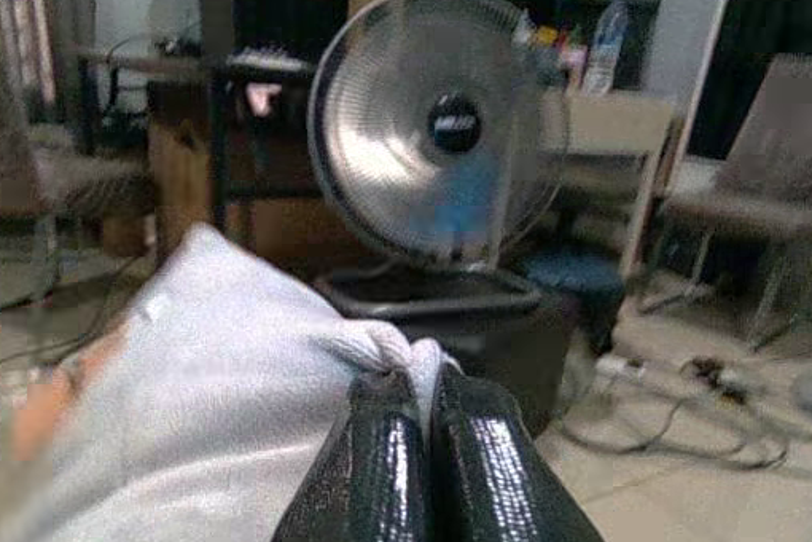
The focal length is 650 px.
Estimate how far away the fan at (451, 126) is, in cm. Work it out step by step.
True size ≈ 43.2 cm
Edges: (310, 119), (567, 133)
Apparent size = sqrt((567 - 310)^2 + (133 - 119)^2) = 257 px
Depth = focal length * true size / apparent size = 650 * 43.2 / 257 = 109.3 cm
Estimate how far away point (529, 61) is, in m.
1.061
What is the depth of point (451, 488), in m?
0.069
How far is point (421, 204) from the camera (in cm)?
104.0
